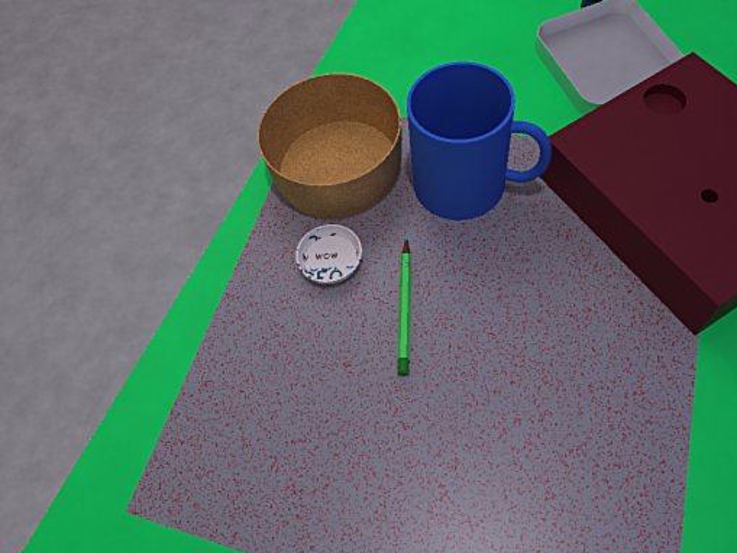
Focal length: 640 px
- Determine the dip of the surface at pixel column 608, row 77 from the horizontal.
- about 0°
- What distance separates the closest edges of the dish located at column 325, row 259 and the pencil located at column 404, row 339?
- about 4 cm
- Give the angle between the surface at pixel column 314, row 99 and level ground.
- about 86°
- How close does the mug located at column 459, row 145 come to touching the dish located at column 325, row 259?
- about 7 cm
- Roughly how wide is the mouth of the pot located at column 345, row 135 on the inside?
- about 13 cm
